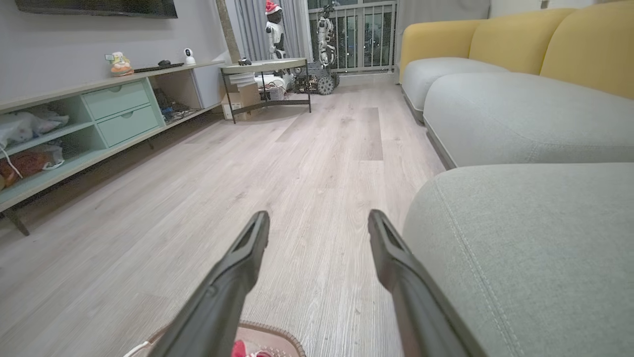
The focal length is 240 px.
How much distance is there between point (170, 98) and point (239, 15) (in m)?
1.893

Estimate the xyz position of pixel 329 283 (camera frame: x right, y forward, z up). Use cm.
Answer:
(3.6, 70.1, -29.4)

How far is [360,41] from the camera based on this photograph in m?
3.669

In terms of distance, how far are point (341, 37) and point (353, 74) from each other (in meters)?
0.559

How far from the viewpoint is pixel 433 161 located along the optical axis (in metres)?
1.302

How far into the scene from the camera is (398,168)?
4.128 feet

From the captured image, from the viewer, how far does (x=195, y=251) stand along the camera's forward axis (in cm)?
86.3

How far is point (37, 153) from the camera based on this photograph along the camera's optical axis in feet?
3.854

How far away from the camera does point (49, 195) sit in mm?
1396

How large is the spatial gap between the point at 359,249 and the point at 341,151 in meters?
0.816

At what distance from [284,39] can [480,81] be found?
286.3cm

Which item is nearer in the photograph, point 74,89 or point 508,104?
point 508,104

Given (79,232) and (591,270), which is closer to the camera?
(591,270)

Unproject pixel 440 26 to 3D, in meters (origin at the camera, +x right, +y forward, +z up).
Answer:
(1.223, 2.427, 1.523)

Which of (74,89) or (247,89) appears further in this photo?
(247,89)

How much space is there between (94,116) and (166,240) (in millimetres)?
914

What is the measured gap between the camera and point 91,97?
4.157 ft

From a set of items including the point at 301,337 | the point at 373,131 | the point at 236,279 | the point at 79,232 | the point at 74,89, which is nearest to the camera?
the point at 236,279

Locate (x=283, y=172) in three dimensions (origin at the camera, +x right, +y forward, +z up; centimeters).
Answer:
(-18.2, 134.7, 3.8)

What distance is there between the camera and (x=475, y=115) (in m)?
0.880

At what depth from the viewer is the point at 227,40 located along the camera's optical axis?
273.9 centimetres

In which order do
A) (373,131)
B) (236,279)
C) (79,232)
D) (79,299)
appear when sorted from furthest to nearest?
(373,131) → (79,232) → (79,299) → (236,279)

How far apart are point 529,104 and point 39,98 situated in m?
1.994
